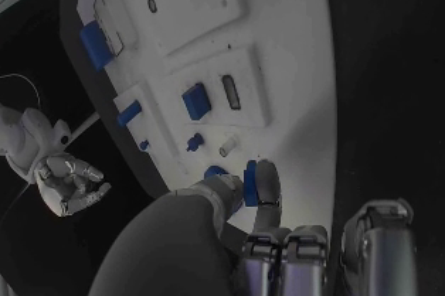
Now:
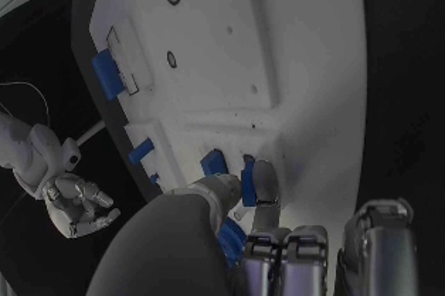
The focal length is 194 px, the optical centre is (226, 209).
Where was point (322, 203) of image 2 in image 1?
[302, 110]
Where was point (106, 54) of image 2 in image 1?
[94, 25]
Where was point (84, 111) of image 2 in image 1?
[75, 103]
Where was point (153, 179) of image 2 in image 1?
[143, 146]
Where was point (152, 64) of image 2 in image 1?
[136, 21]
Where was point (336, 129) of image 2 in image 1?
[303, 22]
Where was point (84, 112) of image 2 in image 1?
[75, 105]
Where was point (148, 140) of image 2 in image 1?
[135, 103]
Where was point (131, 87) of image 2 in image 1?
[116, 45]
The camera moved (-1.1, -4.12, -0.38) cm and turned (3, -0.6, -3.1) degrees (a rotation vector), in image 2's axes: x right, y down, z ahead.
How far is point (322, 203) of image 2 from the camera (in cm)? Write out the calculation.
Match in image 1: (302, 110)
Lens distortion: too large to triangulate
Depth by eye: about 12.5 cm
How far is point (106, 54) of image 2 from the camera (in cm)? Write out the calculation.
Match in image 1: (94, 25)
Lens distortion: too large to triangulate
Depth by eye: about 21.5 cm
